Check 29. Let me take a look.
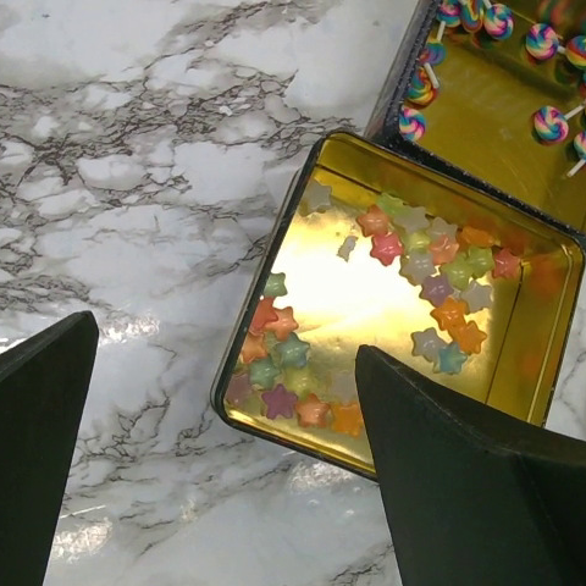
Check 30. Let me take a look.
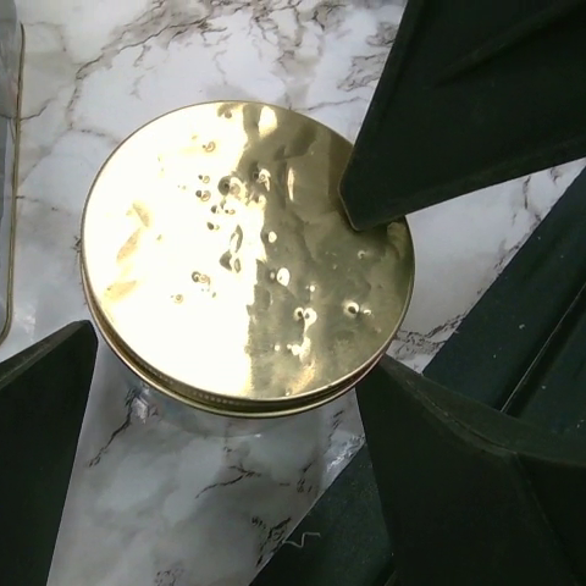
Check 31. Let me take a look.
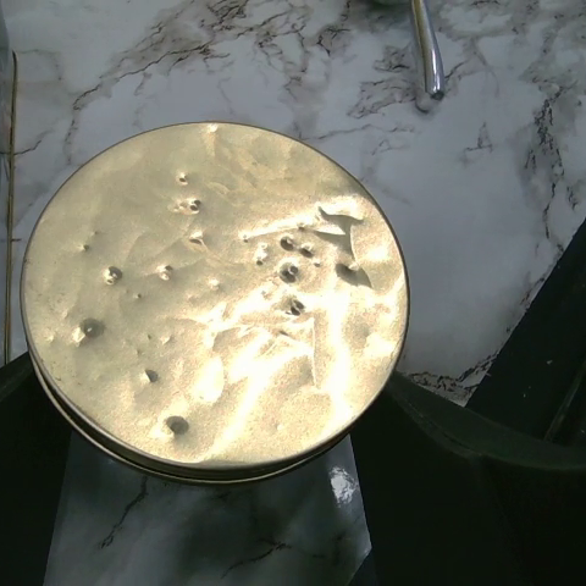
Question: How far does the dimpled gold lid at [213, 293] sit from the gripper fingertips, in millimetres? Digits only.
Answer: 55

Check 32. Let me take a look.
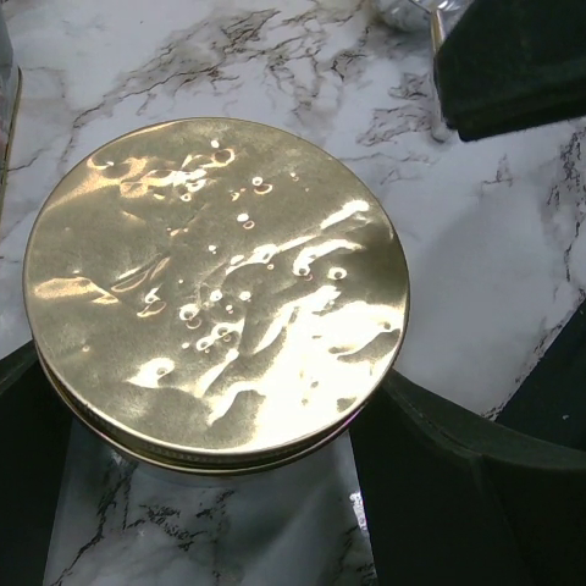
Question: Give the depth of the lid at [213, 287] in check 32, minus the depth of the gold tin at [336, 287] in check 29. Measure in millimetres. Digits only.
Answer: -202

